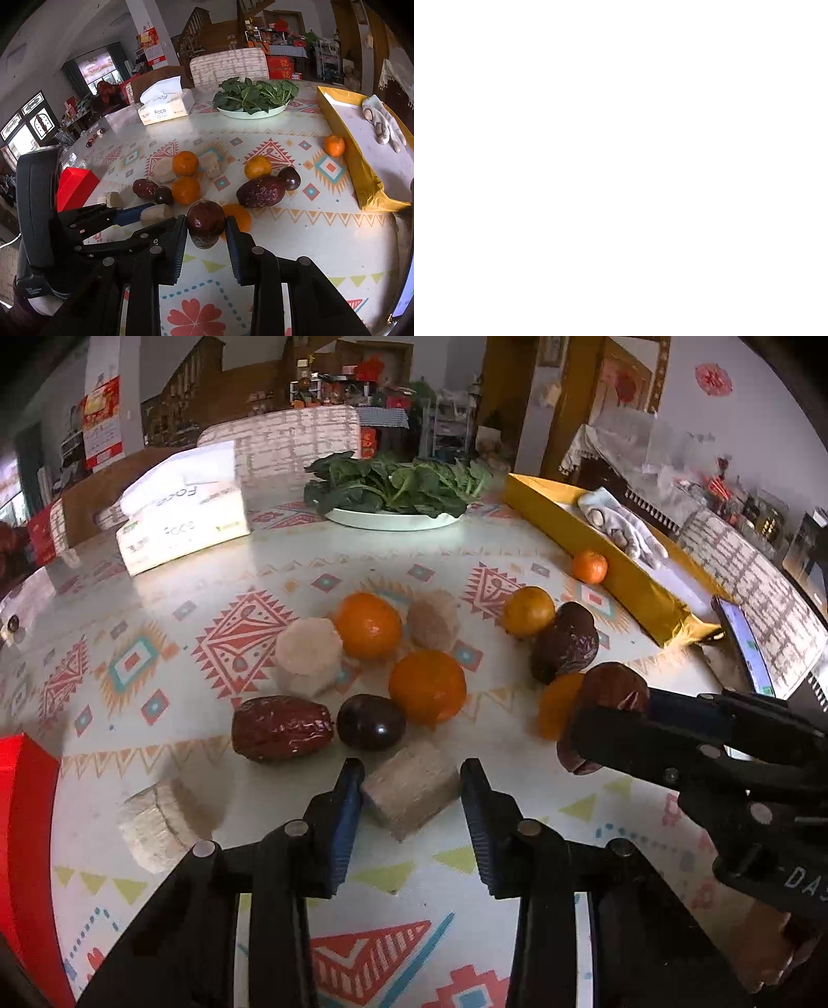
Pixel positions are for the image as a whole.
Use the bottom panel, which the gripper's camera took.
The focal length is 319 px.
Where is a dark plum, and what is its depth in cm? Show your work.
Position in the image: (370, 721)
Edges: (336, 718), (406, 728)
Apparent size = sqrt((406 - 336)**2 + (728 - 718)**2) = 71 px
Real size ~ 2.8 cm
Depth = focal length * real size / apparent size = 319 * 2.8 / 71 = 12.6 cm
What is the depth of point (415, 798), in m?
0.10
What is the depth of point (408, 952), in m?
0.09
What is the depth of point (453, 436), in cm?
284.8
